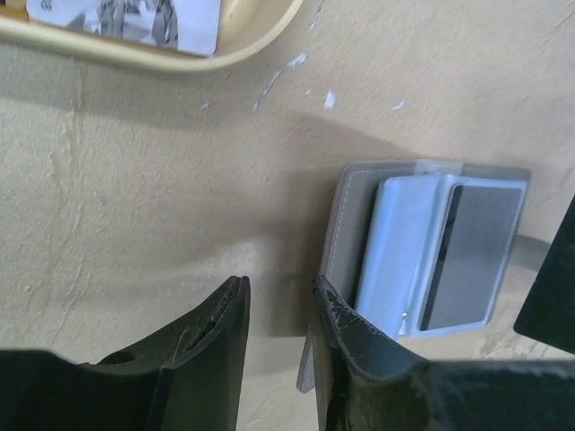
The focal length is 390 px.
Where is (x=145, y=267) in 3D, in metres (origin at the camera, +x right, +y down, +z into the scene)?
(-0.057, 0.021, 0.155)

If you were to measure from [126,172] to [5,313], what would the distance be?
0.217ft

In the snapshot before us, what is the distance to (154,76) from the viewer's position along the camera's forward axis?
13.7cm

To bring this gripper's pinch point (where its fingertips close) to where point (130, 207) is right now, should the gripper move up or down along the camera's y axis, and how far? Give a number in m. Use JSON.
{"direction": "up", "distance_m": 0.029}

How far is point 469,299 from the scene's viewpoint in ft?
0.728

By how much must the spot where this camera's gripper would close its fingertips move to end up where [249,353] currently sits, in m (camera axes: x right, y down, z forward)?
(-0.016, 0.041, 0.040)

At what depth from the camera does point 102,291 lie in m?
0.151

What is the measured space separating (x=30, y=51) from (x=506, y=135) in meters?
0.224

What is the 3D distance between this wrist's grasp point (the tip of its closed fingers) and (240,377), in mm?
38

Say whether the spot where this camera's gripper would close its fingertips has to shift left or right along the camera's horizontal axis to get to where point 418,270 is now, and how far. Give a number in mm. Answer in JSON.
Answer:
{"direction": "right", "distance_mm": 70}

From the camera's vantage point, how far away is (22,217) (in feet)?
0.437

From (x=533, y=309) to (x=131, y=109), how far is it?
0.623ft

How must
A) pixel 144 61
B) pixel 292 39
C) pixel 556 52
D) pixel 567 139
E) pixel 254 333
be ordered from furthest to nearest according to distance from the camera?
pixel 567 139 → pixel 556 52 → pixel 254 333 → pixel 292 39 → pixel 144 61

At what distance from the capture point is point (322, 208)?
0.180 meters

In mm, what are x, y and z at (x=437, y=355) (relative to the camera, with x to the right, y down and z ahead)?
(99, 92, 248)

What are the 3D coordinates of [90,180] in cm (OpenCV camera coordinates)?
(-7.0, -1.3, 13.8)

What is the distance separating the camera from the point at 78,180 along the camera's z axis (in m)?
0.137

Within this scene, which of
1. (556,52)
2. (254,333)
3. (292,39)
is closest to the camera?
(292,39)

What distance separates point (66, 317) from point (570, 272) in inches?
8.17

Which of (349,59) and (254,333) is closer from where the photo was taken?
(349,59)

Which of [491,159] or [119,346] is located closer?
[119,346]

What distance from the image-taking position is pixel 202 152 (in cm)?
15.1

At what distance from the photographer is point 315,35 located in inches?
6.10

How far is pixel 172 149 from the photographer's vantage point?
146 mm

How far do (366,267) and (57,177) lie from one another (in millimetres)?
131

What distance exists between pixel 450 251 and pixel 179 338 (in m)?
0.162

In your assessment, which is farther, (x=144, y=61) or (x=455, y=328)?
(x=455, y=328)
